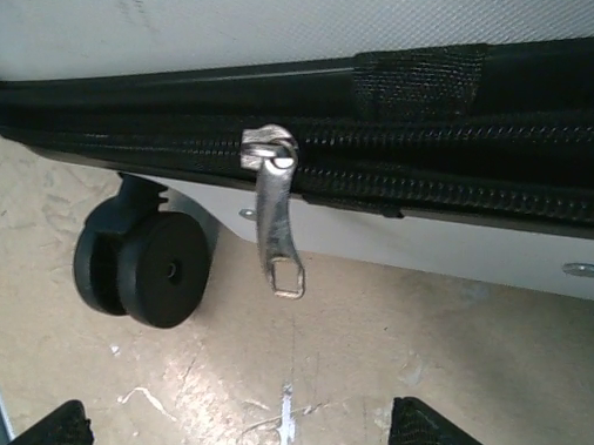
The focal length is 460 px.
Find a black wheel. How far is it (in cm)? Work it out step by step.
Location: (163, 260)
Edges: (164, 213), (164, 328)
Apparent size = 328 − 213 = 115 px
Real size ≈ 5.5 cm
Distance from the camera = focal length × real size / apparent size = 460 × 5.5 / 115 = 22.0 cm
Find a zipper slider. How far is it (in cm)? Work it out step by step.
Location: (270, 146)
Edges: (267, 126), (277, 295)
Apparent size = √((277 − 267)² + (295 − 126)²) = 169 px
Real size ≈ 4.1 cm
Distance from the camera = focal length × real size / apparent size = 460 × 4.1 / 169 = 11.2 cm
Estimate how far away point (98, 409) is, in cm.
26.0
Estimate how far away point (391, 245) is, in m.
0.16
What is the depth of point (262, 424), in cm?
21.5
